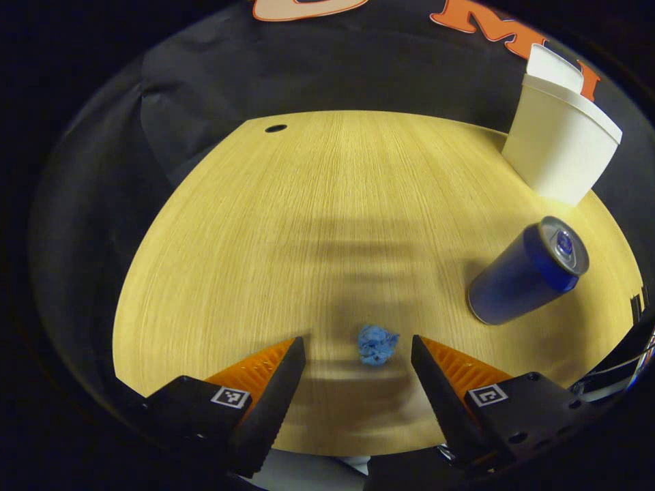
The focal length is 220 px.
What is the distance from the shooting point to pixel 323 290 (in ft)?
0.637

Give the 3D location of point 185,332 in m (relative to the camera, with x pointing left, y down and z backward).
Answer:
(0.152, 0.099, -0.176)

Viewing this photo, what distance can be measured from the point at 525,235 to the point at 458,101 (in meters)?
0.529

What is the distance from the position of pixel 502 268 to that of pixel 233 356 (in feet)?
0.787

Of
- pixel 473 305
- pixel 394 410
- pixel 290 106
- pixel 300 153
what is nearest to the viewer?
pixel 394 410

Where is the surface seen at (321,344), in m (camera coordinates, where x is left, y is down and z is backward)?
(0.008, 0.093, -0.164)

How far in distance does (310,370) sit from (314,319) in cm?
5.1

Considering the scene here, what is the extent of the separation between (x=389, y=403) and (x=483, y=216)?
27.5 cm

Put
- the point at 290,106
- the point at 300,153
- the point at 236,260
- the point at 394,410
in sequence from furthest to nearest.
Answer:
the point at 290,106 → the point at 300,153 → the point at 236,260 → the point at 394,410

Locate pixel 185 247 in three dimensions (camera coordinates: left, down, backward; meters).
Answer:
(0.187, 0.001, -0.242)

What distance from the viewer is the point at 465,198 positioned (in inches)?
10.20

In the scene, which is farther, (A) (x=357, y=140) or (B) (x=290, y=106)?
(B) (x=290, y=106)

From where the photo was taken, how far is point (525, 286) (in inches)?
3.91

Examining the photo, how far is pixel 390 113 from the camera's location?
467mm

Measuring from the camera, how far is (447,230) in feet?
0.728

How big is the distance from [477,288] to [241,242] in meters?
0.247

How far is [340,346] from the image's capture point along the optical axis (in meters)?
0.162

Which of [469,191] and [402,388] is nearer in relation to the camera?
[402,388]

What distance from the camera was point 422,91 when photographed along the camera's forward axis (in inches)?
15.29

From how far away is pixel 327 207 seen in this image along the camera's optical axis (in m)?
0.255

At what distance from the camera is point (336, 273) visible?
0.203 metres

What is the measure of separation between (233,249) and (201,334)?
110 millimetres

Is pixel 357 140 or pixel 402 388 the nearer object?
pixel 402 388
